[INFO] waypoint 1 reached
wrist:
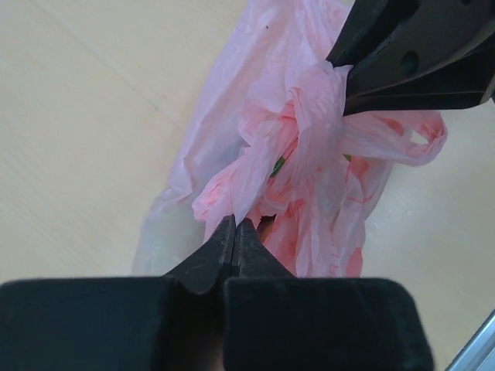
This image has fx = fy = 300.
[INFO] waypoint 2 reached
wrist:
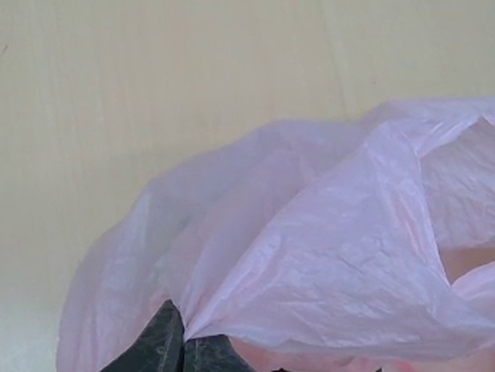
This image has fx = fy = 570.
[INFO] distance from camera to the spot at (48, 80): 37.1 cm
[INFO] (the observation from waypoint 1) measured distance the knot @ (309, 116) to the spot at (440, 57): 5.6 cm
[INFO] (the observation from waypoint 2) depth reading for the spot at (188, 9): 40.1 cm
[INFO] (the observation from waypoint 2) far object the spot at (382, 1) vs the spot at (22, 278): the spot at (382, 1)
